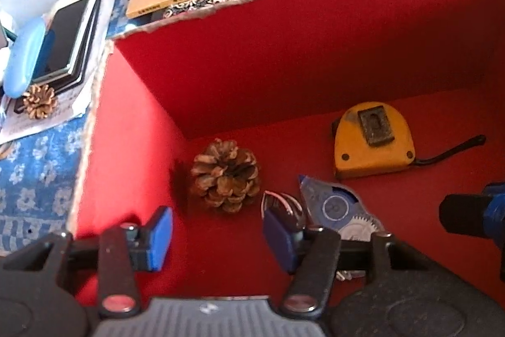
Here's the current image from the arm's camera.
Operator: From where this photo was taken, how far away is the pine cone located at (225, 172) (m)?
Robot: Approximately 0.207 meters.
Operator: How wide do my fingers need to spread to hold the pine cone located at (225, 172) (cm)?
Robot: 4.7 centimeters, roughly.
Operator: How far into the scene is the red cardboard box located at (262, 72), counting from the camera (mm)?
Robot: I'd estimate 198 millimeters.
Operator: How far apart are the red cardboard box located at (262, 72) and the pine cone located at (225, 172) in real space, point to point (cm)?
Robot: 7.1 centimeters or so.
